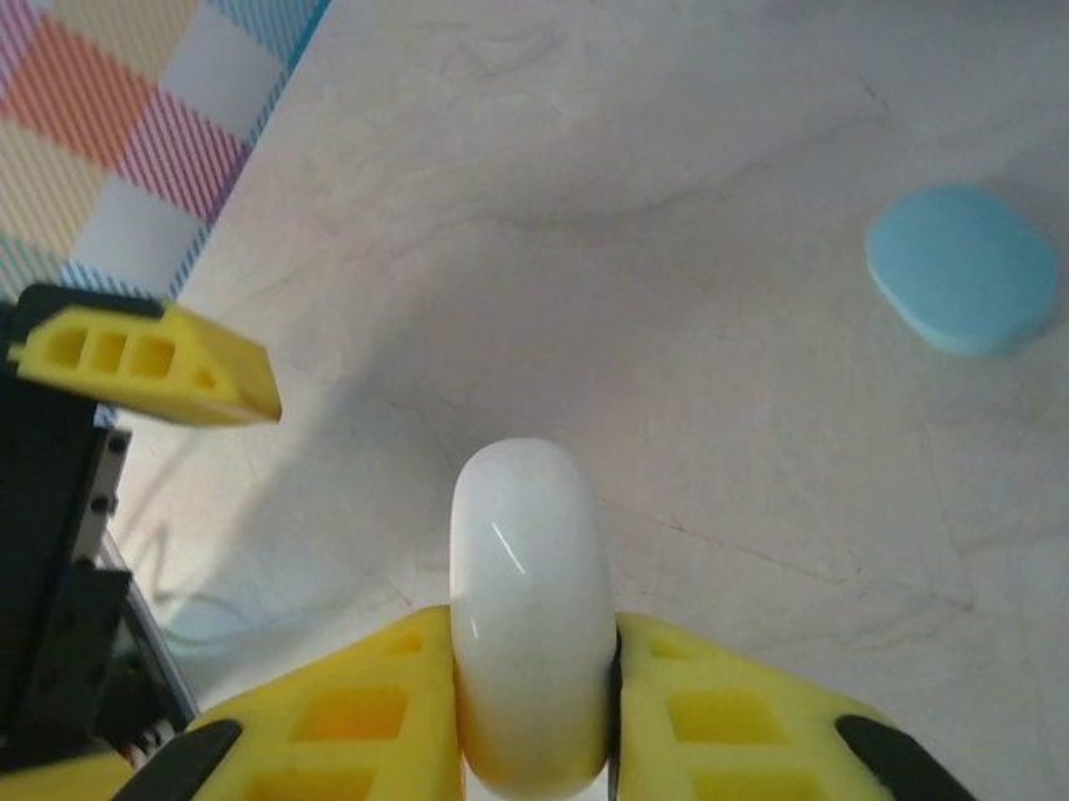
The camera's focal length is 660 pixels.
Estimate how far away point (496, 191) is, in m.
0.381
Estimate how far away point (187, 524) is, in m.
0.476
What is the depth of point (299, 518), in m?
0.401
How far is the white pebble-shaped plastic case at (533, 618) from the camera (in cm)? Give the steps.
True span ≈ 1.9 cm
Edges: (452, 625), (613, 613)
Span in pixels = √((613 − 452)² + (625 − 613)²) = 161 px
Depth = focal length × true span / span in pixels = 660 × 1.9 / 161 = 7.8 cm
